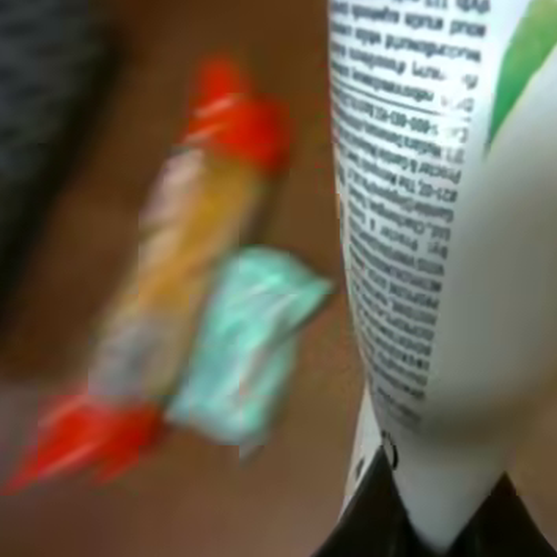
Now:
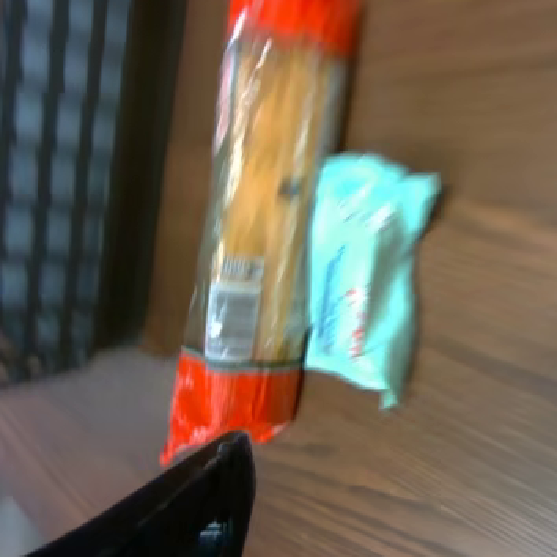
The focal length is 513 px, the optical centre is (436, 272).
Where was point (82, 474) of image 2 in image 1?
out of view
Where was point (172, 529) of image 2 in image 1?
on the gripper
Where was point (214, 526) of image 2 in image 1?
on the gripper
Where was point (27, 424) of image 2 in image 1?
out of view
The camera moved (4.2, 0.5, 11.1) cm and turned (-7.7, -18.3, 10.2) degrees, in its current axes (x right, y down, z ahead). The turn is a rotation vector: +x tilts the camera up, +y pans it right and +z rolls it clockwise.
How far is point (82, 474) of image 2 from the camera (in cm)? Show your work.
Same point in image 1: out of view, so can't triangulate
Depth by eye ~ 48.2 cm
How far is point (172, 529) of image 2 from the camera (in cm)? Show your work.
Same point in image 1: it moves with the camera, so can't triangulate
Depth by eye ~ 6.7 cm
